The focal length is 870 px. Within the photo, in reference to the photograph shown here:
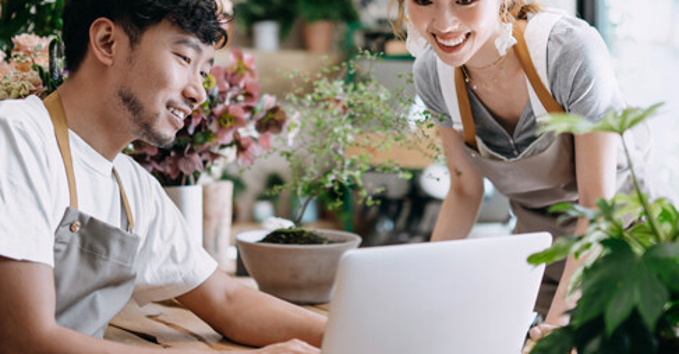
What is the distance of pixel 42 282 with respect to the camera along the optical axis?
1163 millimetres

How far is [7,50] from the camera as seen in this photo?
2.03 meters

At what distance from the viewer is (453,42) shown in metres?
1.66

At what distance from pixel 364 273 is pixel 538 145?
34.8 inches

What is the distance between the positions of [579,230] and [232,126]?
2.47 ft

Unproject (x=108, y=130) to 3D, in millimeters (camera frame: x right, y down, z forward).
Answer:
(-373, -76, 1418)

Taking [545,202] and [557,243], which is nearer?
[557,243]

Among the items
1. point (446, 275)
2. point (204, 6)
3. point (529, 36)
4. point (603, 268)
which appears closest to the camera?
point (603, 268)

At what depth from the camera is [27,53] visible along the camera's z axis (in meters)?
1.82

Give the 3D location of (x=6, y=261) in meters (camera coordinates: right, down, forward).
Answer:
(-0.43, 0.11, 1.15)

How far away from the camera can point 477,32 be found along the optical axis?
1.66 meters

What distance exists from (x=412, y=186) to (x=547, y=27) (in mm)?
2810

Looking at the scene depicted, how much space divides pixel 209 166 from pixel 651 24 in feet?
8.53

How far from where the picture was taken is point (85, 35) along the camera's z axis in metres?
1.43

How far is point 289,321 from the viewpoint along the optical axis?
56.9 inches

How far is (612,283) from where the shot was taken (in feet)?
2.84

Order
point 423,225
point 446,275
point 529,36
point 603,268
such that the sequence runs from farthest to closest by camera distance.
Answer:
1. point 423,225
2. point 529,36
3. point 446,275
4. point 603,268

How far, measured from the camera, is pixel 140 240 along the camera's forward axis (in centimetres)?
136

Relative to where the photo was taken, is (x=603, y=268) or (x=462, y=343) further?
(x=462, y=343)

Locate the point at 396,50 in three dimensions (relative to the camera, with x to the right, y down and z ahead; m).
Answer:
(0.30, -0.67, 4.59)

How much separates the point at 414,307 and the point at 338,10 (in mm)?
4241

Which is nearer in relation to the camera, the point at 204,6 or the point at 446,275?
the point at 446,275

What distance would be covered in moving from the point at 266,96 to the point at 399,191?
2617 mm
